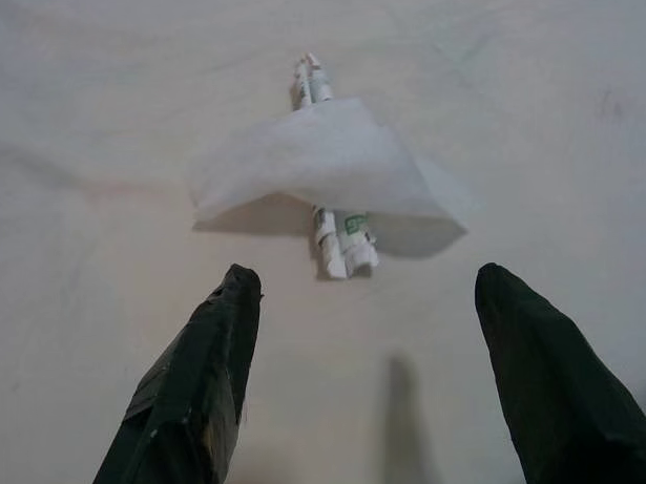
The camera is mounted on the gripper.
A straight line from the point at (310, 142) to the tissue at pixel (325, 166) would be 1.5 cm long.
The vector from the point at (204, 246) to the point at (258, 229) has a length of 2.5 cm.
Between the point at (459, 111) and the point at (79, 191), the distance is 20.2 cm.
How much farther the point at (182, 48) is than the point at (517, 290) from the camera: 19.5 cm.
